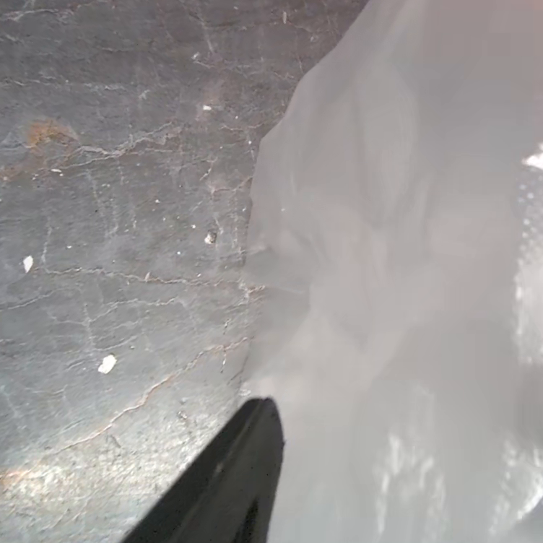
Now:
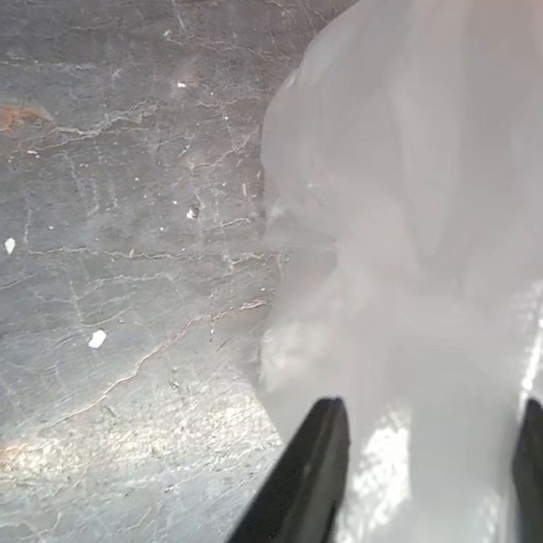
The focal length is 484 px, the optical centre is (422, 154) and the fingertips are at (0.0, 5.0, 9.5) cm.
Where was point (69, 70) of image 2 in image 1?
[98, 90]
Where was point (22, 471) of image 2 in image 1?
[22, 499]
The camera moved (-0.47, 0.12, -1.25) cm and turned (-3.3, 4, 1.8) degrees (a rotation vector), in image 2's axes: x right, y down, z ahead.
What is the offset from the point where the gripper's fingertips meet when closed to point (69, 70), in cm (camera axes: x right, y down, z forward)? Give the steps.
Same point in image 1: (98, 90)
Lens distortion: small
Without the rotation = (98, 90) rotated by (3.3, -4, -1.8) degrees = (41, 69)
Parallax in x = 41 − 69 = -28 px
Pixels from centre = 41 − 422 = -381 px
Depth = (focal length × move right − pixels from centre × move ahead) / parallax = (484 × (-0.47) − (-381) × (-1.25)) / (-28) = (-227.48 − 476.25) / (-28) = -703.73 / (-28) = 25.1 cm
Right of the camera ≈ -18.3 cm
Down from the camera ≈ -4.1 cm
Offset = (right, down, depth) − fingertips = (-18.3, -4.1, 25.1) − (0.0, 5.0, 9.5) = (-18.3, -9.1, 15.6) cm
If I closed now, would that point be between the fingertips? no
